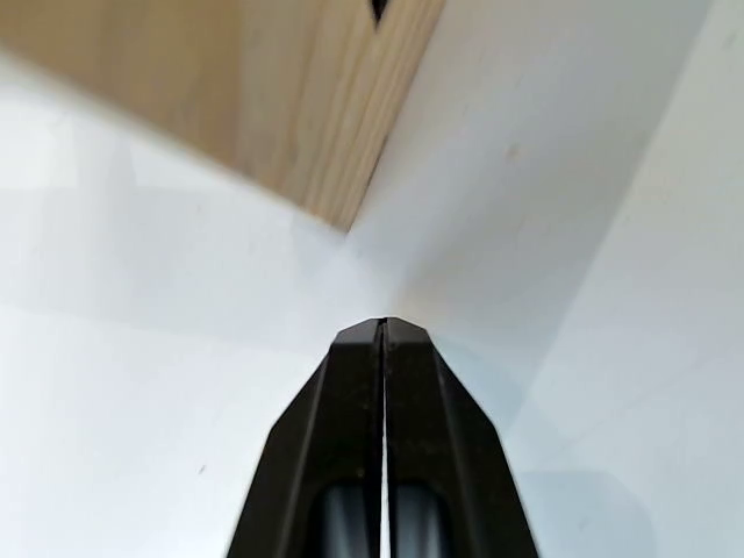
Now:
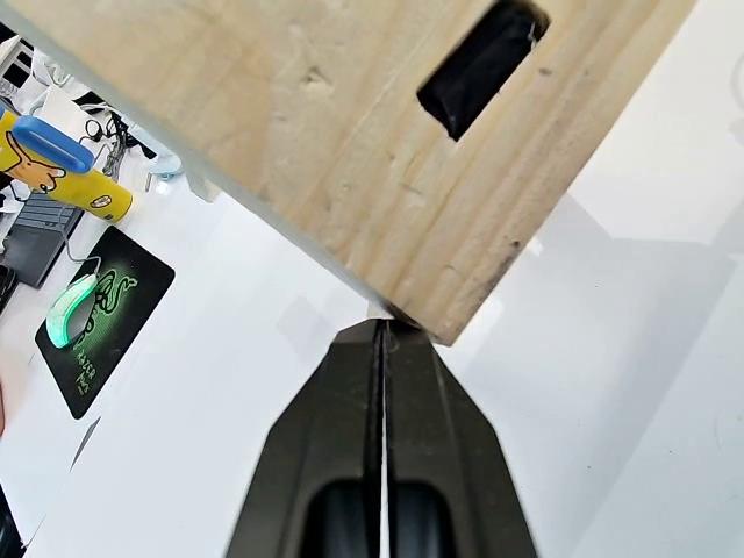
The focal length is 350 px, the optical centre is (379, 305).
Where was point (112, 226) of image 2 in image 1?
out of view
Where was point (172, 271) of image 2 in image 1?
out of view
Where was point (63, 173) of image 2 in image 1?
out of view
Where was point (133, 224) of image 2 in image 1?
out of view
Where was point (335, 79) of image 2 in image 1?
moved
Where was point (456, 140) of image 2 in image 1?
moved
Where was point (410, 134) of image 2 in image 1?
moved
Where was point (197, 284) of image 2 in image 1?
out of view
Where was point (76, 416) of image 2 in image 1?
out of view
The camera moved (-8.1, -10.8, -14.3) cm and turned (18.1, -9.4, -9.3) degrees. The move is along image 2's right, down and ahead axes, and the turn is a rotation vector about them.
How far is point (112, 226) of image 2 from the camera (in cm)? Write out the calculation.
In image 1: out of view, so can't triangulate
Estimated depth ≈ 63.8 cm
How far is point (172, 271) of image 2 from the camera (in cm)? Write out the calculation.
In image 1: out of view, so can't triangulate
Estimated depth ≈ 50.2 cm
